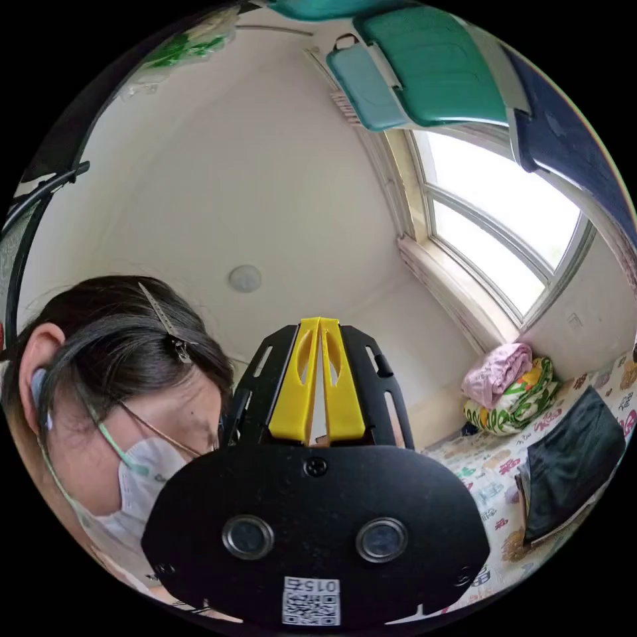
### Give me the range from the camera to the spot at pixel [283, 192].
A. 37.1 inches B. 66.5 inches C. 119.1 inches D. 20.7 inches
B.

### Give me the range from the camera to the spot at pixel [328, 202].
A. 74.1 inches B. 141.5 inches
A.

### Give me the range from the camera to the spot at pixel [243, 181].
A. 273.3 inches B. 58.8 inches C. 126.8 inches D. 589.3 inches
B.

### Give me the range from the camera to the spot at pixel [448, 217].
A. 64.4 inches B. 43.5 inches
A.

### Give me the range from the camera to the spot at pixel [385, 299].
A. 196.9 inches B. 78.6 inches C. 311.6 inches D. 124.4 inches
D.

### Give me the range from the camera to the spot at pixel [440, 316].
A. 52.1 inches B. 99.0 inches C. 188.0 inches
B.

